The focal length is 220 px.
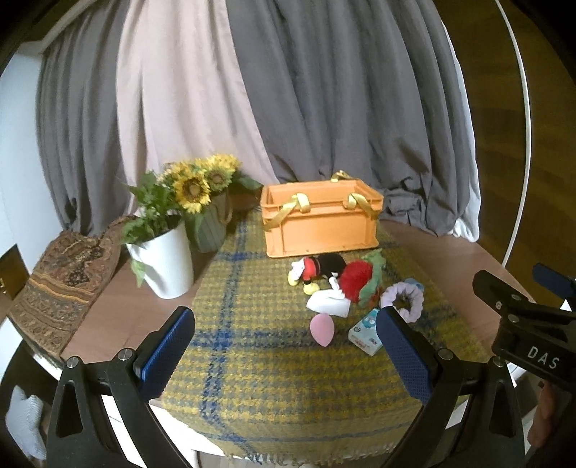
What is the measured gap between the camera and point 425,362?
0.061 m

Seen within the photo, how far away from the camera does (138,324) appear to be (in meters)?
0.372

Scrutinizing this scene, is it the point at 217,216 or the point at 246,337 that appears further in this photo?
the point at 217,216

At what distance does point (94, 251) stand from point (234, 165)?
24.52 inches

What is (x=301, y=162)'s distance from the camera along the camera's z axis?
2.134 feet

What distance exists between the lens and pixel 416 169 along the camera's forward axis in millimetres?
611

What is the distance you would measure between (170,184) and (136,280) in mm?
287

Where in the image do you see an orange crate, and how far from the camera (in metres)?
(320,225), 0.516 metres

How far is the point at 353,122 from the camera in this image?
56.1 cm

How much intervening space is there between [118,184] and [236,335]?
0.768m

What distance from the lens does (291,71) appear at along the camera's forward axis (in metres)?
0.502

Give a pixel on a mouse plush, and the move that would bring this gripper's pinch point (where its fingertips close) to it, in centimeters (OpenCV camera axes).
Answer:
(317, 268), offset (5.9, 0.9, 27.6)

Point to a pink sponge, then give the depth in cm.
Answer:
(322, 329), 31.4 cm

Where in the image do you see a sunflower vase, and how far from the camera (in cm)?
(211, 226), 57.5 cm

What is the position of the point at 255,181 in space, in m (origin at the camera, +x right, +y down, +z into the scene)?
(-0.093, -0.200, 0.675)

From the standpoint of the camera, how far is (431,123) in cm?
46.9

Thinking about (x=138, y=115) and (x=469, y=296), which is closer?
(x=469, y=296)

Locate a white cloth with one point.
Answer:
(329, 304)

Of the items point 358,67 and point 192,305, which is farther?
point 358,67

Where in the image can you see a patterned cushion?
[65, 280]

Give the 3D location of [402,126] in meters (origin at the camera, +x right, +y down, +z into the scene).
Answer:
(0.347, -0.351, 0.520)

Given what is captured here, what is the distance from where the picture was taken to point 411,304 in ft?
1.029

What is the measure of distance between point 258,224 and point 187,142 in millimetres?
350
